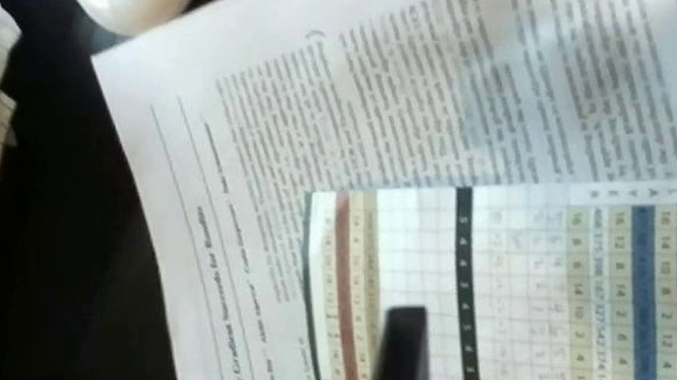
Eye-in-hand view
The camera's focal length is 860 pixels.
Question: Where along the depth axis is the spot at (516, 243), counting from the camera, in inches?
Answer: 10.0 inches

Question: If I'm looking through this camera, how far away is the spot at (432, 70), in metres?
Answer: 0.269 metres

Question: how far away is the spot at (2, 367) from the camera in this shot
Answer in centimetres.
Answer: 47.3 centimetres

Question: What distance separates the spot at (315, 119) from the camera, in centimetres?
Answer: 30.5 centimetres

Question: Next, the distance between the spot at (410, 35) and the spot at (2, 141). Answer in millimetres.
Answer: 224 millimetres

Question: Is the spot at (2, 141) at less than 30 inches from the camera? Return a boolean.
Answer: true

